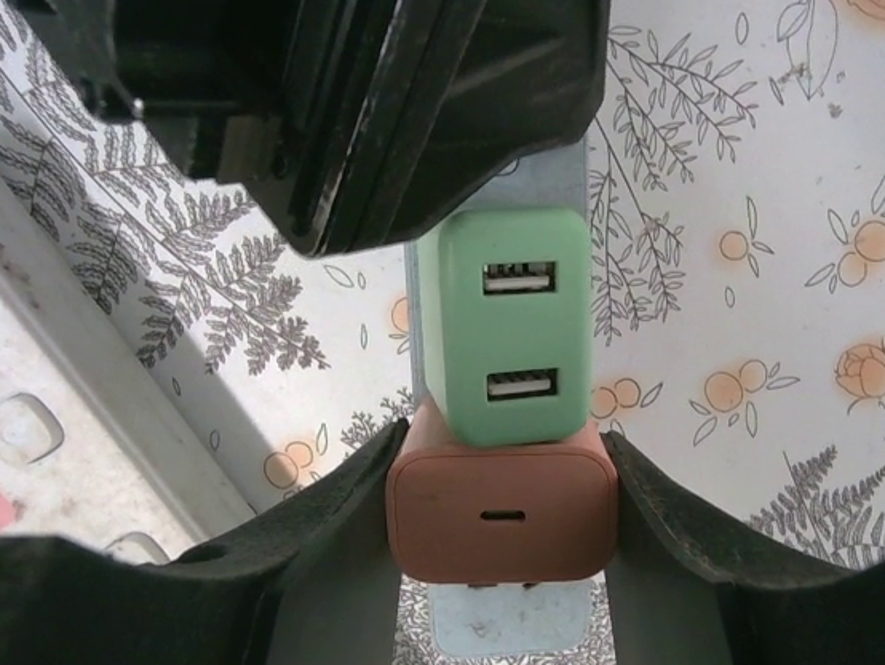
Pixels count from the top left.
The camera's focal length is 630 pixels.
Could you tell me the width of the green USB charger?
31 millimeters

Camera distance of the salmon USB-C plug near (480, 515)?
113 millimeters

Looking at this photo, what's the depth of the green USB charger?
109 millimeters

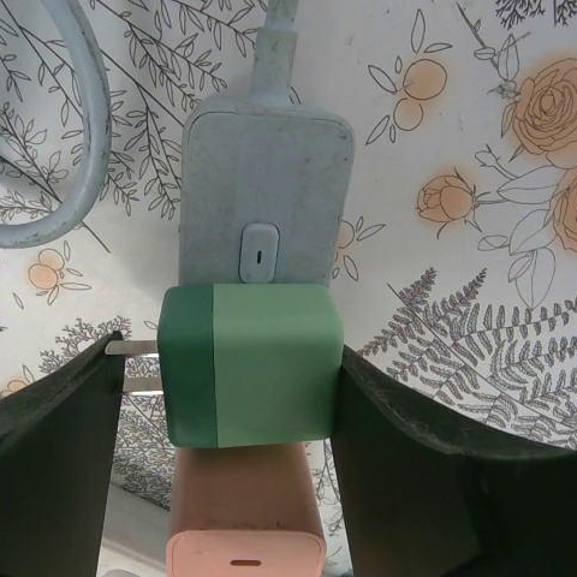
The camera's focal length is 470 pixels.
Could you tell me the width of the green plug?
46 millimeters

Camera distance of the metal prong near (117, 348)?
133 millimeters

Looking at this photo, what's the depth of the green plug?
120 millimeters

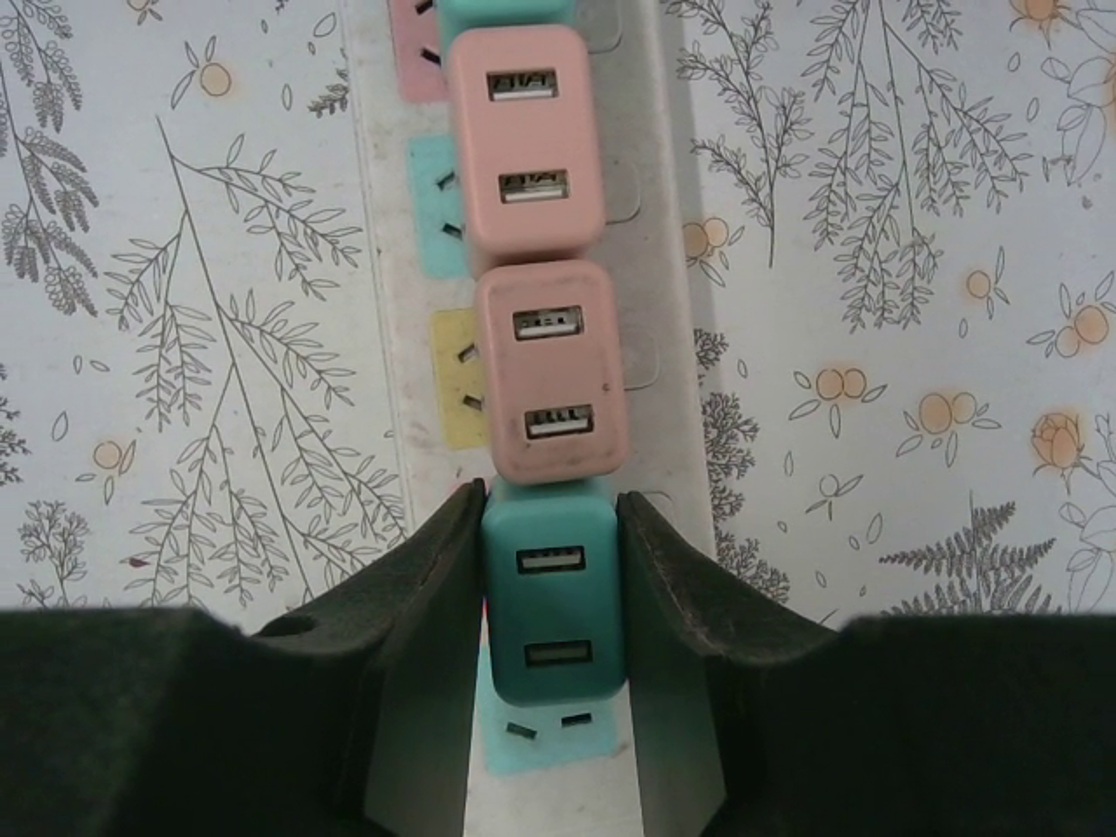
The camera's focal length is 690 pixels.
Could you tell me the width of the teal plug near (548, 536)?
24 millimeters

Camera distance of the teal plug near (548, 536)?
123 millimeters

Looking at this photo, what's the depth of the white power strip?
172 millimeters

